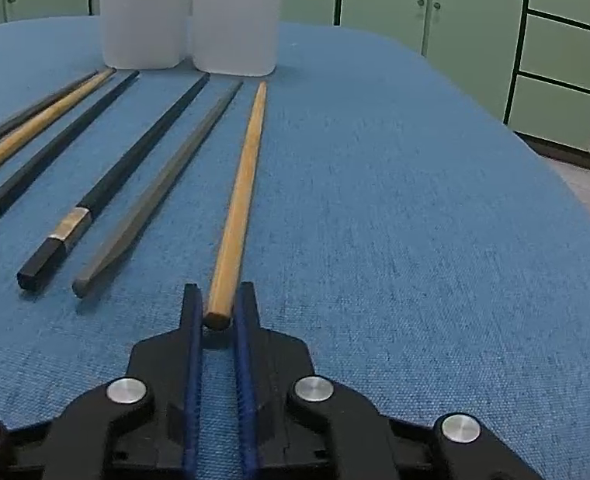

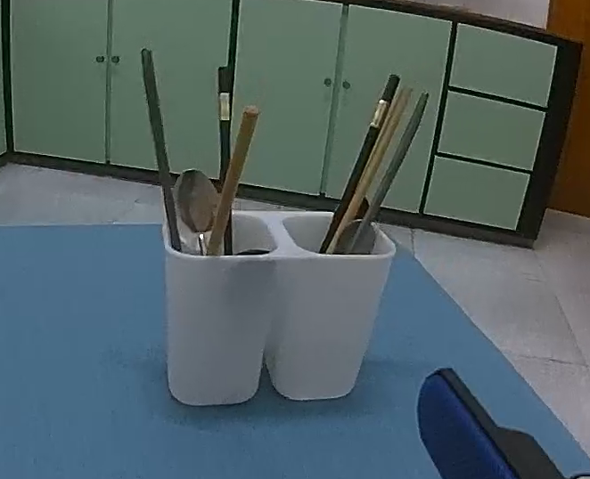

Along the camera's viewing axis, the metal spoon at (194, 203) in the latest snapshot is 366 mm out.
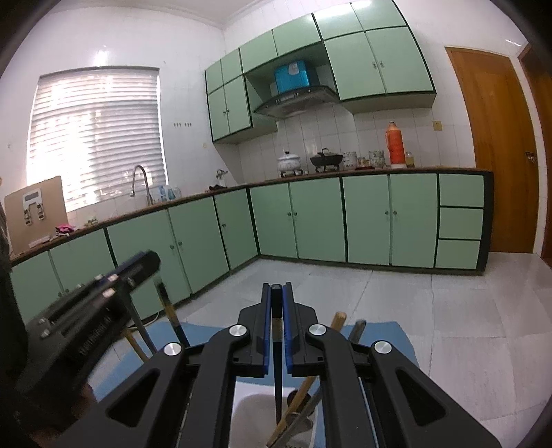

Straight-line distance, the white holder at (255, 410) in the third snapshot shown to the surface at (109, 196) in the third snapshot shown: 1960 mm.
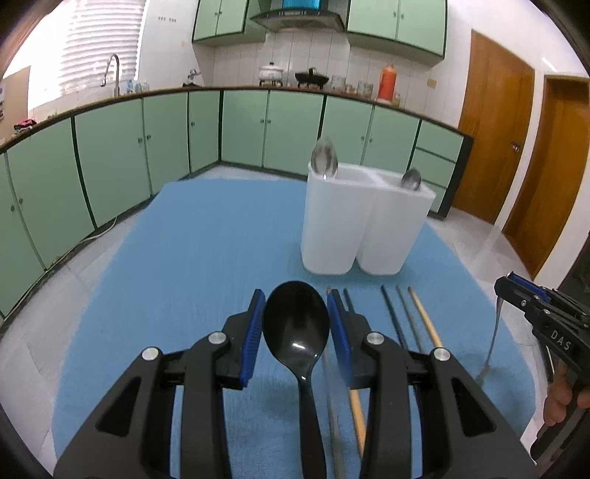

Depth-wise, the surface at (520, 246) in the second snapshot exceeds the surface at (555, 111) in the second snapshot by 264 mm.
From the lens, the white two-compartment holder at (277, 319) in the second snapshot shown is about 369 mm away.
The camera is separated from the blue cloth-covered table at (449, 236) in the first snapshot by 177 mm.
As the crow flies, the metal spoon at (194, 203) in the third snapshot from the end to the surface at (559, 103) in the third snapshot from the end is 1734 mm.
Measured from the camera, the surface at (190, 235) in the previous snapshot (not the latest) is 1541 mm away.
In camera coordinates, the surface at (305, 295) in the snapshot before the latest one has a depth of 1439 mm.
